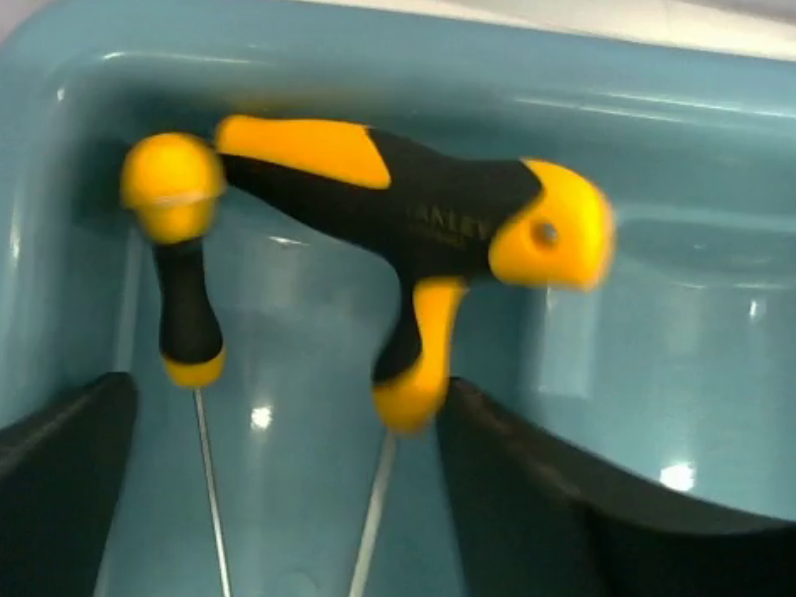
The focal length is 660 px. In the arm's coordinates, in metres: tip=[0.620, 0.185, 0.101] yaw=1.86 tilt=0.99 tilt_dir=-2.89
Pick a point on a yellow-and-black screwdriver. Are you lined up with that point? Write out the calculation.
Yellow-and-black screwdriver: pixel (173, 178)
Spot straight below the gripper: (280, 388)
Gap right in the picture ≈ -0.021 m
Gap up in the picture ≈ 0.038 m
Picture right, in the arm's axes = (cos(yaw), sin(yaw)) = (cos(1.86), sin(1.86)) = (-0.285, 0.958)
Picture up, in the arm's axes = (-sin(yaw), cos(yaw)) = (-0.958, -0.285)
Move = gap right · picture right + gap up · picture up = -0.021 · (-0.285, 0.958) + 0.038 · (-0.958, -0.285) = (-0.030, -0.031) m
New position = tip + move = (0.620, 0.185) + (-0.030, -0.031) = (0.590, 0.154) m
Length of the move = √((-0.030)² + (-0.031)²) = 0.043 m
Lined up (within 0.02 m)? 0.043 ≥ 0.02, so no
